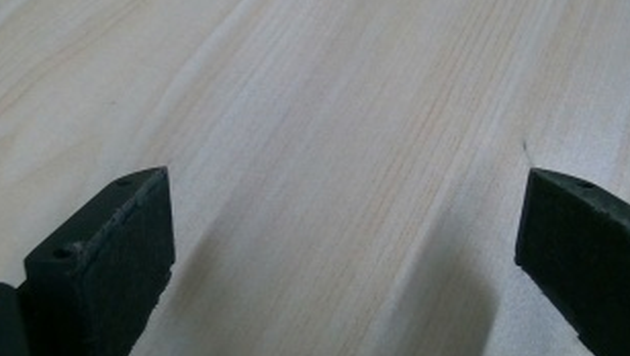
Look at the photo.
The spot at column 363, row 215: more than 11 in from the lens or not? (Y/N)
N.
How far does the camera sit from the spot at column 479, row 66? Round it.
5 in.
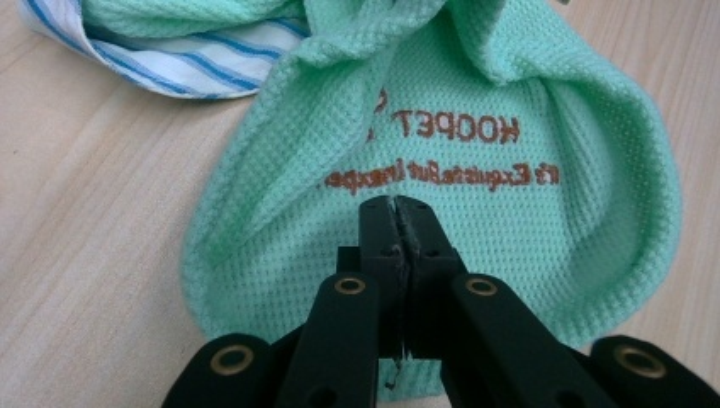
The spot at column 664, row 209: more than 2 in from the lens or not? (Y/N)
Y.
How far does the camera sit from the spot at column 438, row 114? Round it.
4 in.
